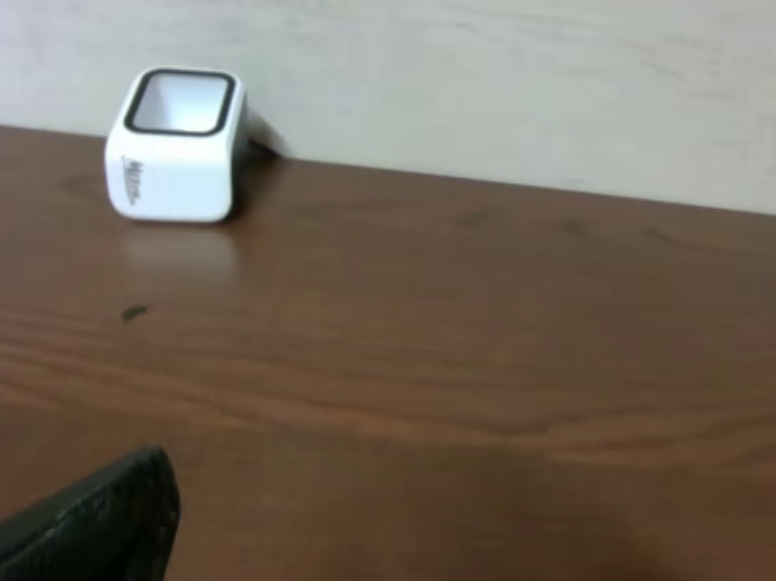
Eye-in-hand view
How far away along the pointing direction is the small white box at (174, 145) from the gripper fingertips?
14.8 inches
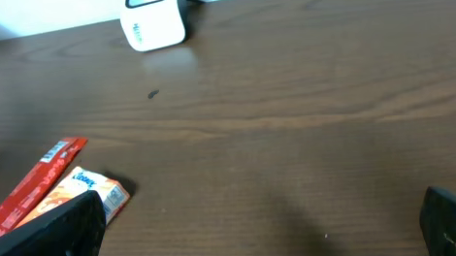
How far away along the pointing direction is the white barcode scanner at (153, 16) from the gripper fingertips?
15.1 inches
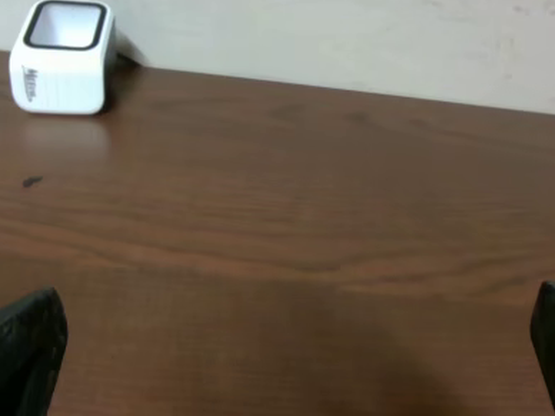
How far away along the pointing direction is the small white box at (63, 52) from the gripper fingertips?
14.9 inches
